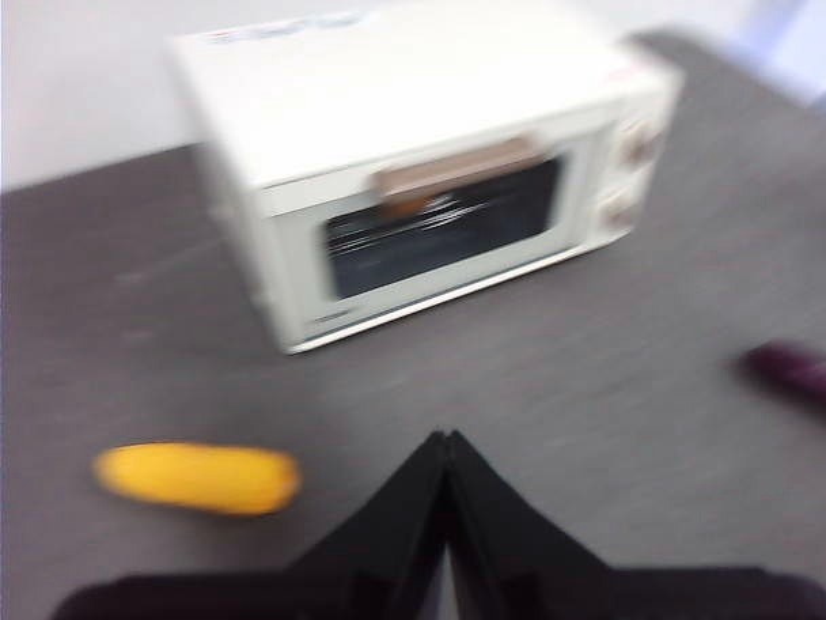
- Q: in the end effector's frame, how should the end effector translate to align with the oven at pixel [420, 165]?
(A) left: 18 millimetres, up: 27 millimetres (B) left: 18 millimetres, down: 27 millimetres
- A
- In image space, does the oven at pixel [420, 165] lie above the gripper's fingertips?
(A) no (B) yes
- B
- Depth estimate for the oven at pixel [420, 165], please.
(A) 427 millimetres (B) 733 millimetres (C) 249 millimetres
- A
